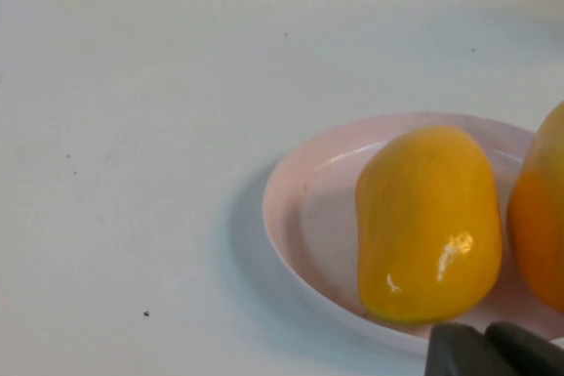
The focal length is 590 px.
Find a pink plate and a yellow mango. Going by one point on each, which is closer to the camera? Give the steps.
Pink plate: pixel (308, 210), depth ≈ 34.0 cm
Yellow mango: pixel (425, 192), depth ≈ 25.6 cm
Compare the depths: 25.6 < 34.0
Closer: yellow mango
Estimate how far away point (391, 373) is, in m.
0.257
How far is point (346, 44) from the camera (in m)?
0.508
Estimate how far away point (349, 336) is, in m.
0.273
